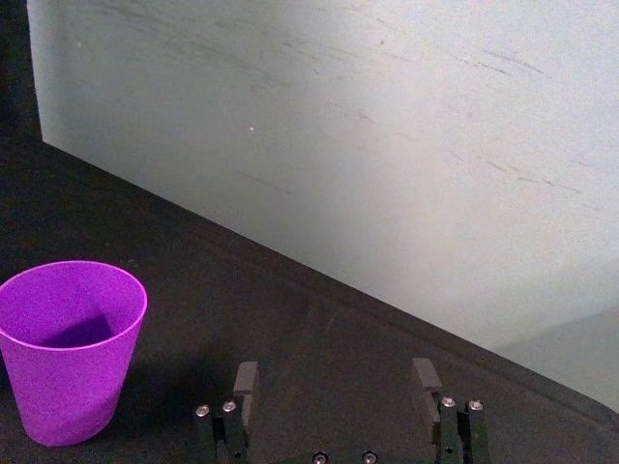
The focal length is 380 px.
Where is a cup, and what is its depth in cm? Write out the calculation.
Location: (72, 314)
Endpoints: (73, 261), (73, 444)
Size in the image = 444 - 261 = 183 px
Actual size ≈ 10.3 cm
Depth = focal length × actual size / size in the image = 380 × 10.3 / 183 = 21.4 cm
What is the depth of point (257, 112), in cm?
69.7
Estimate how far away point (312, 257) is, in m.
0.77
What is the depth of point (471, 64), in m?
0.56
